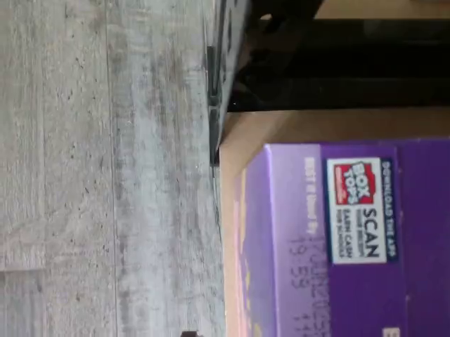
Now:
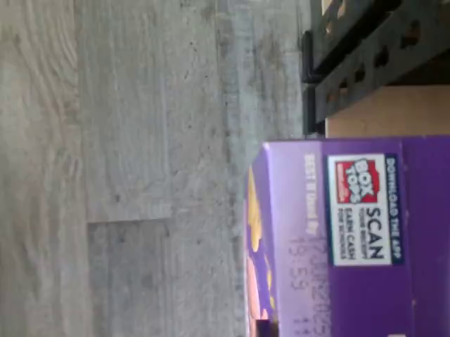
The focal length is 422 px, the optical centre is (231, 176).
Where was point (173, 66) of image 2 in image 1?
[54, 85]
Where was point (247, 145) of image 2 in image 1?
[142, 179]
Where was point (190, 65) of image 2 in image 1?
[75, 84]
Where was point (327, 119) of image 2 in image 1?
[220, 147]
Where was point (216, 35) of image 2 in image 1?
[107, 50]
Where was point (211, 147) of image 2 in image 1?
[98, 181]
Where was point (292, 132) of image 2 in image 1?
[198, 162]
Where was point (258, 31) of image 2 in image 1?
[157, 46]
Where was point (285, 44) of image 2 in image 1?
[188, 62]
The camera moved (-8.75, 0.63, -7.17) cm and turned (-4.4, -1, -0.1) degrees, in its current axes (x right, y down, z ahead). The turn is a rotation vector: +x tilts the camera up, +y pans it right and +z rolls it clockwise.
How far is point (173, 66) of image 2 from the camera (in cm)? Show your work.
Same point in image 1: (54, 85)
Lens distortion: small
With the camera's turn undone = (54, 85) rotated by (4.4, 1, 0.1) degrees = (59, 51)
Disparity in x = 59 - 173 = -114 px
Pixels from centre = 59 - 231 = -172 px
Depth = (focal length * move right - pixels from centre * move ahead) / disparity = (422 * (-8.75) - (-172) * (-7.17)) / (-114) = (-3692.5 - 1233.24) / (-114) = -4925.74 / (-114) = 43.2 cm
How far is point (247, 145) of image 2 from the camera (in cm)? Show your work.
Same point in image 1: (142, 179)
Lens distortion: small
With the camera's turn undone = (142, 179) rotated by (4.4, 1, 0.1) degrees = (149, 146)
Disparity in x = 149 - 247 = -98 px
Pixels from centre = 149 - 231 = -82 px
Depth = (focal length * move right - pixels from centre * move ahead) / disparity = (422 * (-8.75) - (-82) * (-7.17)) / (-98) = (-3692.5 - 587.94) / (-98) = -4280.44 / (-98) = 43.7 cm
